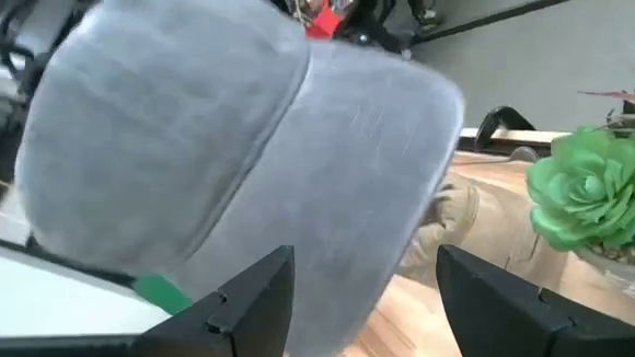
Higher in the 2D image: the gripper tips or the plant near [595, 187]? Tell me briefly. In the 2D image, the plant near [595, 187] appears higher than the gripper tips.
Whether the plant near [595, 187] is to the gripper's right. Yes.
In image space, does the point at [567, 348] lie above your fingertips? No.
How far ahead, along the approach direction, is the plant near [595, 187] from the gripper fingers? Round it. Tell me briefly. 13 centimeters more.
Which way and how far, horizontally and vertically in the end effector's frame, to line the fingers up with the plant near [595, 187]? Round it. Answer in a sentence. The gripper should go 17 centimeters to the right and 2 centimeters down.
